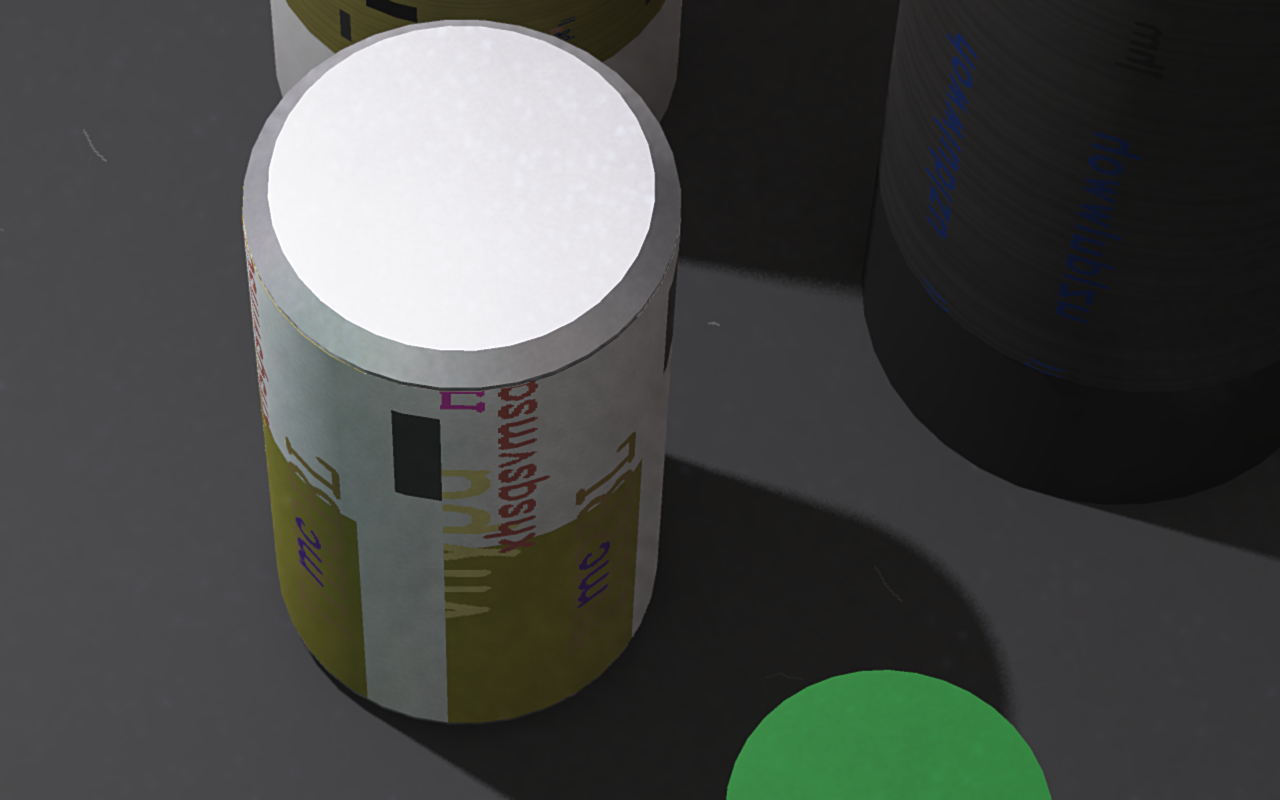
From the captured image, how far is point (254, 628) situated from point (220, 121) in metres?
0.106

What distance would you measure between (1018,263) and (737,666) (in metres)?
0.091

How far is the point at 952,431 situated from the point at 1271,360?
62 mm

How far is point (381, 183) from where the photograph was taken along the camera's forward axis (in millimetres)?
626

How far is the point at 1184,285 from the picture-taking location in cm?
67.7

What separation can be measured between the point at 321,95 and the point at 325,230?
2.4 centimetres

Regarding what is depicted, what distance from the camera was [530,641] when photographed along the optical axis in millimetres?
688

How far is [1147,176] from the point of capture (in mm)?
650

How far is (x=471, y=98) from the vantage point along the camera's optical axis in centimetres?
63.4

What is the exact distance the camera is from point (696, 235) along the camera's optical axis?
76.7 cm

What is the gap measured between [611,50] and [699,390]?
0.209ft

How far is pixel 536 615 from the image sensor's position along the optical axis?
681 millimetres

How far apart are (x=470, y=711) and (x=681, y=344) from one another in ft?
0.286

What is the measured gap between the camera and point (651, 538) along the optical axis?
0.701 meters

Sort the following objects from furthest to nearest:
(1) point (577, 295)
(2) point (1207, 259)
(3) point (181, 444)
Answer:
(3) point (181, 444), (2) point (1207, 259), (1) point (577, 295)

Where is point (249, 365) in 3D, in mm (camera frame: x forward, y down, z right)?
(750, -6, -70)

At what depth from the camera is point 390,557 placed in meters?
0.663

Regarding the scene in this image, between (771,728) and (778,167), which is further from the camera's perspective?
(778,167)

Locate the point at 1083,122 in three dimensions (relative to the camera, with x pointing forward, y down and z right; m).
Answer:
(0.644, -0.043, 0.068)

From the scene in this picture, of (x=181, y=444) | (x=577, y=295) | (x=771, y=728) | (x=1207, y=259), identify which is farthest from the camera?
(x=181, y=444)

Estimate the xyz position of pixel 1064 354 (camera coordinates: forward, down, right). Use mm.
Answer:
(701, -8, 71)

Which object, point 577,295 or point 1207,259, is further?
point 1207,259

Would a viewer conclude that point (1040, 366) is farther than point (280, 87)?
No
